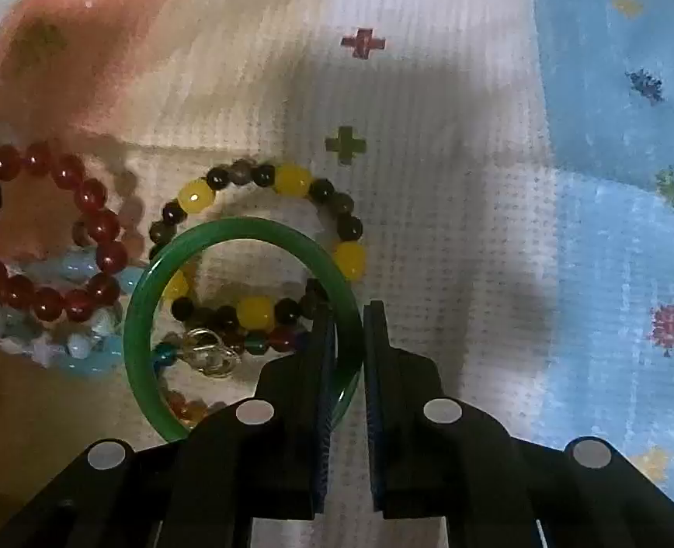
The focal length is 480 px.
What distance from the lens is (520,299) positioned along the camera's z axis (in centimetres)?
16.1

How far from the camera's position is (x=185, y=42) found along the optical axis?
206 mm

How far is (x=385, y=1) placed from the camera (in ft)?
0.663

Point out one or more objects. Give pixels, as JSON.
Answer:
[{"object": "pale blue bracelet", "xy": [85, 355]}, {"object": "red bead bracelet", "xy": [111, 254]}, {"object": "green bangle", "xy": [233, 231]}, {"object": "small multicoloured bead bracelet", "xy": [210, 351]}]

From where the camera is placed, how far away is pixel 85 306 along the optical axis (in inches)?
6.46

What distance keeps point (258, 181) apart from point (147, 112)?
0.229 feet

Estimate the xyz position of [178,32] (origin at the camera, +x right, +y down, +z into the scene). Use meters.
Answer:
(-0.081, -0.118, 0.208)

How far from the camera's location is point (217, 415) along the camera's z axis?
0.263 feet

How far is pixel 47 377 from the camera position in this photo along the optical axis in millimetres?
171

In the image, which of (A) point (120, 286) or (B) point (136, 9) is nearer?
(A) point (120, 286)

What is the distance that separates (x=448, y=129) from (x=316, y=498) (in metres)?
0.152

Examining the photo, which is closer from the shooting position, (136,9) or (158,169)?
(158,169)

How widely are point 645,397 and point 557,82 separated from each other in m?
0.139

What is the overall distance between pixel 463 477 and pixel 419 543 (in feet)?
0.331

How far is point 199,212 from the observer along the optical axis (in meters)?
0.184

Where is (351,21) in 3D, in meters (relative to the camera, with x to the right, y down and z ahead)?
(0.006, -0.117, 0.200)

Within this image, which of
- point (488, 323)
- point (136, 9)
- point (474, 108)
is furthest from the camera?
point (136, 9)

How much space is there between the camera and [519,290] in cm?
16.1
